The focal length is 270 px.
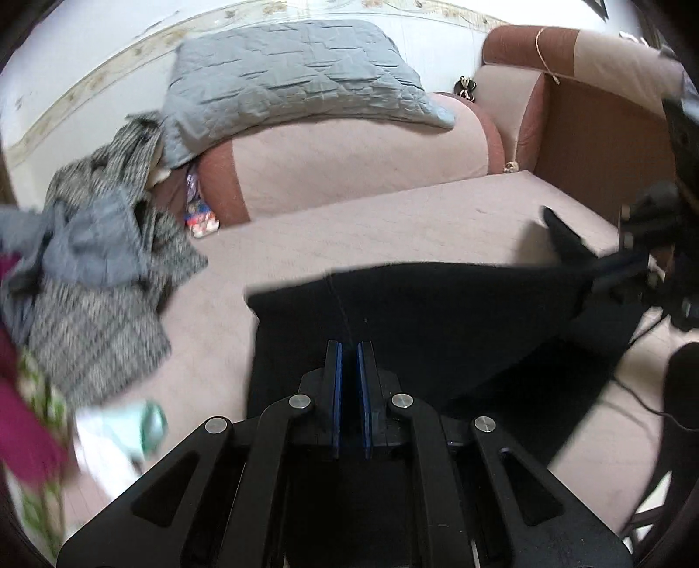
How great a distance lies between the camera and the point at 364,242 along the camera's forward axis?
0.407m

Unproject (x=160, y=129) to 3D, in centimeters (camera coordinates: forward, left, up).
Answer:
(36.0, 35.6, 30.3)

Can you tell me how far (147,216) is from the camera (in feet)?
1.049

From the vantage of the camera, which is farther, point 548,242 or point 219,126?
point 219,126

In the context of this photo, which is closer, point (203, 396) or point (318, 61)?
point (203, 396)

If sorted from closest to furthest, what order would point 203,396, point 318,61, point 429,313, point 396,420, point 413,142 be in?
point 396,420
point 429,313
point 203,396
point 318,61
point 413,142

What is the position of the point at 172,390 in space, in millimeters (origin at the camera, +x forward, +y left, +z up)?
(231, 185, -111)

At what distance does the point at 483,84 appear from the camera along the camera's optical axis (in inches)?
25.43

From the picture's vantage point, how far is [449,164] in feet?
1.915

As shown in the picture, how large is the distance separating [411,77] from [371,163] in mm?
230

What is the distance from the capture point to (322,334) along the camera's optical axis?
0.168 metres

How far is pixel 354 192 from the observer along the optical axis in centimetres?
56.3

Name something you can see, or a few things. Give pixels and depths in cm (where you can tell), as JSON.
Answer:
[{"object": "black pants", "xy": [437, 302]}, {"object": "brown armrest", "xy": [603, 144]}, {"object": "backrest", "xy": [350, 162], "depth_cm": 52.9}, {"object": "pink sofa seat", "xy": [393, 223], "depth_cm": 44.3}, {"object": "grey quilt", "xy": [297, 74], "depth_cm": 40.7}]

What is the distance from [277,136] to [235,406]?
500mm

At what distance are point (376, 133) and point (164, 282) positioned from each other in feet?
1.641

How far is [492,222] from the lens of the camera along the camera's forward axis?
424mm

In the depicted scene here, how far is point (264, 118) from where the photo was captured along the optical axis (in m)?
0.455

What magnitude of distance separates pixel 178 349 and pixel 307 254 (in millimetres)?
227
